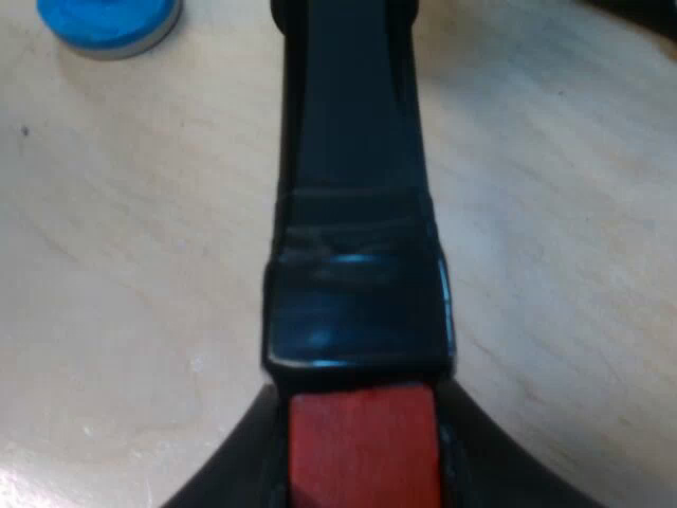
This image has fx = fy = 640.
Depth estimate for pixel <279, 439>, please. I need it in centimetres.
8.5 centimetres.
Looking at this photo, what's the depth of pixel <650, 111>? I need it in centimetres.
22.8 centimetres.
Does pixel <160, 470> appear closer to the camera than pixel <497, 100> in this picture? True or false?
True.
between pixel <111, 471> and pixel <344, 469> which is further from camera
Pixel <111, 471>.
